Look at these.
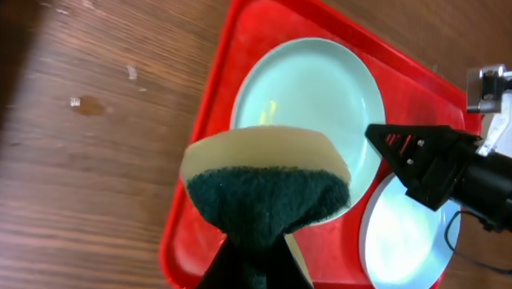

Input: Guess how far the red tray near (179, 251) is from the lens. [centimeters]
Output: 23.7
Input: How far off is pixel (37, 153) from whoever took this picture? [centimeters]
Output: 19.2
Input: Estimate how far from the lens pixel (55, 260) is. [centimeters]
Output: 20.1
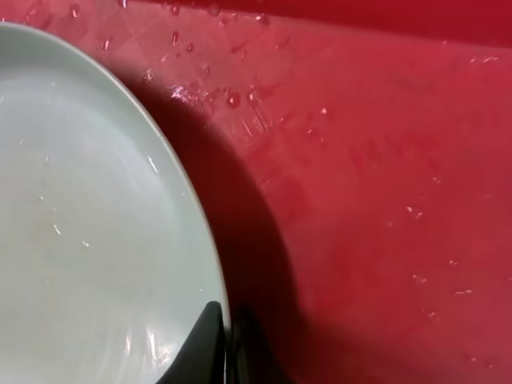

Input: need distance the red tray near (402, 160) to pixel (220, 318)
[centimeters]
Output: 5.9
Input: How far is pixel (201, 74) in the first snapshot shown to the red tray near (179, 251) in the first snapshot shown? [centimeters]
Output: 16.1
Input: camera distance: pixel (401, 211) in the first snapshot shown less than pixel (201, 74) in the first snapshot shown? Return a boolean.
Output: false
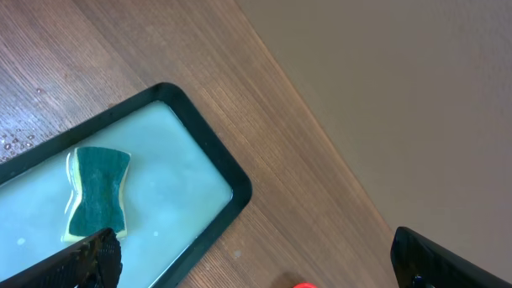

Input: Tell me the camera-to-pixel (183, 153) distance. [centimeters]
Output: 35.9
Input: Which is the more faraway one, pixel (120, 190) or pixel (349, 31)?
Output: pixel (349, 31)
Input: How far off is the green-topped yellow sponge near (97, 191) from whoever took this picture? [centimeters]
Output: 26.5
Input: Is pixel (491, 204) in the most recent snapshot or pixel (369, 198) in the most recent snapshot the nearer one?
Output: pixel (491, 204) in the most recent snapshot
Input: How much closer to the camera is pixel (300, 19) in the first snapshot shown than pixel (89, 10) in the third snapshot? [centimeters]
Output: 7.8
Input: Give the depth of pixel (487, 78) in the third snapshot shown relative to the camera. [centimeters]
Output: 35.8
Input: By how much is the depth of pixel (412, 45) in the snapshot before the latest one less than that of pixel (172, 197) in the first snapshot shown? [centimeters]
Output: 14.7
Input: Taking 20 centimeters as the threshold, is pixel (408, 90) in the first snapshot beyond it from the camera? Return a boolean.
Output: true
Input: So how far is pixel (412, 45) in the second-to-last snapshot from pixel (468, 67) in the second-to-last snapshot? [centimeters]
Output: 1.3
